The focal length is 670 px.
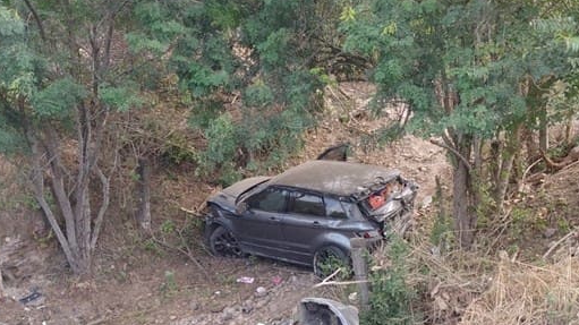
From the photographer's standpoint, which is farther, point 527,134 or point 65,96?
point 527,134

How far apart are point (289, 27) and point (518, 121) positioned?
3392mm

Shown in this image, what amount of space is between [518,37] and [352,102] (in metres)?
3.81

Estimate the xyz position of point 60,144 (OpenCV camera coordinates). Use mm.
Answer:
(-3707, -288, 11152)

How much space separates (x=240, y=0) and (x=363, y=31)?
2382 millimetres

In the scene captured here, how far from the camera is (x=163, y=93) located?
10808 mm

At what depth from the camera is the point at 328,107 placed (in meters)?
11.2

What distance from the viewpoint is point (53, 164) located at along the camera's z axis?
35.7 ft

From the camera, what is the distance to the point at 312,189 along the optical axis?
33.5ft

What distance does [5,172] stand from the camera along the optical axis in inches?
444

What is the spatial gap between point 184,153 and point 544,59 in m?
7.40

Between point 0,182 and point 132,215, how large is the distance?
222 centimetres

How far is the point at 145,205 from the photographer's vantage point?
481 inches

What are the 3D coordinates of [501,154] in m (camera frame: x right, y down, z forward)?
(3.38, -0.13, 10.41)

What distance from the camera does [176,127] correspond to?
1156 cm

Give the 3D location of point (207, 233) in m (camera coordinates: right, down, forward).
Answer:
(-1.41, 1.24, 11.63)

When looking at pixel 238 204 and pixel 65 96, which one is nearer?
pixel 65 96

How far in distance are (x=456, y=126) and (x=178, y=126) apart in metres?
5.51

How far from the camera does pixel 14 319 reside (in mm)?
10143

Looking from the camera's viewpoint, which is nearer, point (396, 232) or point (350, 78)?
point (396, 232)

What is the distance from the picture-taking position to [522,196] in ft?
36.9
